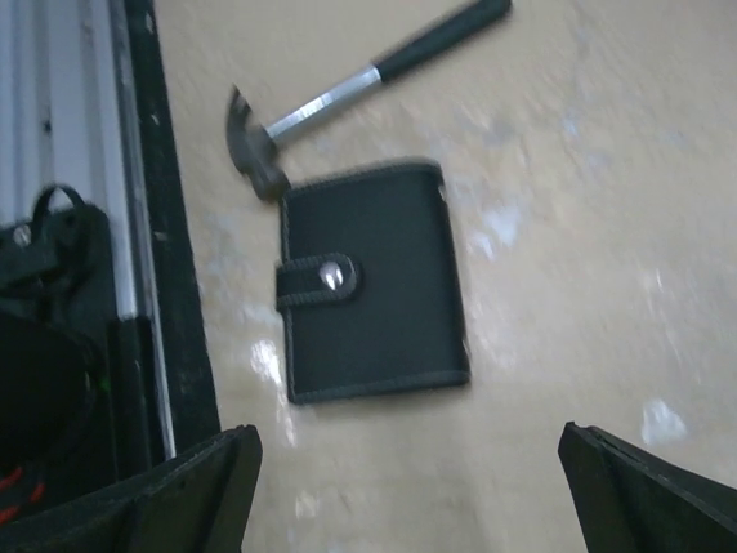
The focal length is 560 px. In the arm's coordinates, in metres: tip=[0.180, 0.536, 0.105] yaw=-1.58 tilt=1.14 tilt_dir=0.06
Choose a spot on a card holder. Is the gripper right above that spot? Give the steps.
Card holder: at (374, 284)
Going straight down, the gripper lands at: (444, 489)
Gap right in the picture ~ -0.026 m
Gap up in the picture ~ 0.083 m
Picture right, in the arm's axes = (cos(yaw), sin(yaw)) = (cos(-1.58), sin(-1.58)) = (-0.009, -1.000)
Picture up, in the arm's axes = (-sin(yaw), cos(yaw)) = (1.000, -0.009)
Move = gap right * picture right + gap up * picture up = -0.026 * (-0.009, -1.000) + 0.083 * (1.000, -0.009) = (0.083, 0.025) m
Goal = tip + move = (0.180, 0.536) + (0.083, 0.025) = (0.263, 0.561) m
Length of the move = sqrt(0.083**2 + 0.025**2) = 0.087 m
Lined up (within 0.02 m)? 0.087 >= 0.02, so no
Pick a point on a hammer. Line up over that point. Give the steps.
Hammer: at (353, 90)
Going straight down, the gripper lands at: (444, 489)
Gap right in the picture ~ -0.040 m
Gap up in the picture ~ 0.198 m
Picture right, in the arm's axes = (cos(yaw), sin(yaw)) = (cos(-1.58), sin(-1.58)) = (-0.009, -1.000)
Picture up, in the arm's axes = (-sin(yaw), cos(yaw)) = (1.000, -0.009)
Move = gap right * picture right + gap up * picture up = -0.040 * (-0.009, -1.000) + 0.198 * (1.000, -0.009) = (0.198, 0.038) m
Goal = tip + move = (0.180, 0.536) + (0.198, 0.038) = (0.378, 0.574) m
Length of the move = sqrt(0.198**2 + 0.038**2) = 0.202 m
Already lined up (within 0.02 m)? 0.202 >= 0.02, so no
